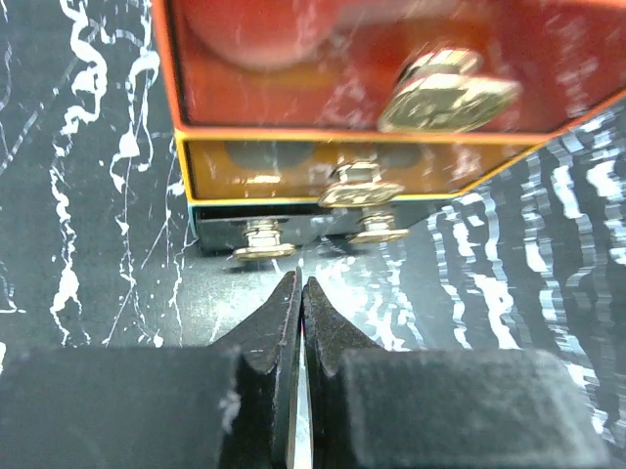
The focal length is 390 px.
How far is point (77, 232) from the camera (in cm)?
25.6
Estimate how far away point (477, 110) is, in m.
0.119
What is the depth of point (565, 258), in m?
0.343
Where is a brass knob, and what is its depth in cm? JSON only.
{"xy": [440, 97], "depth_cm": 11.0}
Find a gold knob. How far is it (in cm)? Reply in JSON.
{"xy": [261, 234], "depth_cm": 22.9}
